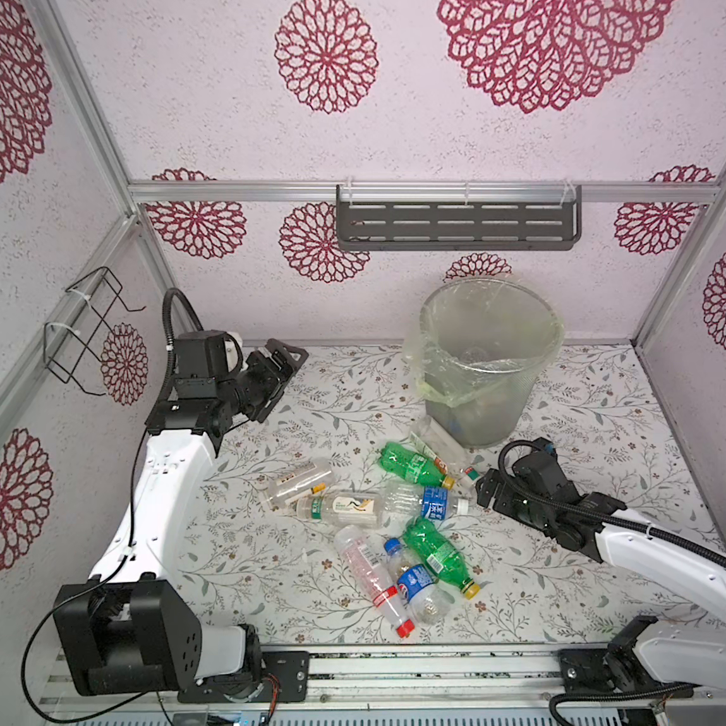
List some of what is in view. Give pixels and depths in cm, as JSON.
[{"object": "silver mesh waste bin", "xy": [486, 349], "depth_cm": 101.4}, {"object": "green plastic bin liner", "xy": [471, 341], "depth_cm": 99.1}, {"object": "clear bottle red cap", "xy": [364, 556], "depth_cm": 82.7}]
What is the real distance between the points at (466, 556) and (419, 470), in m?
0.183
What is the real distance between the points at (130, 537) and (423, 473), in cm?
57.7
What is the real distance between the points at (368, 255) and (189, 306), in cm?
50.0
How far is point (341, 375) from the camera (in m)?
1.168
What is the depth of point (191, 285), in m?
1.135
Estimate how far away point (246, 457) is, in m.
1.021
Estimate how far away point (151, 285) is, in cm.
108.6
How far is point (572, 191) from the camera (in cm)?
93.3
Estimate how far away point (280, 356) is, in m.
0.707
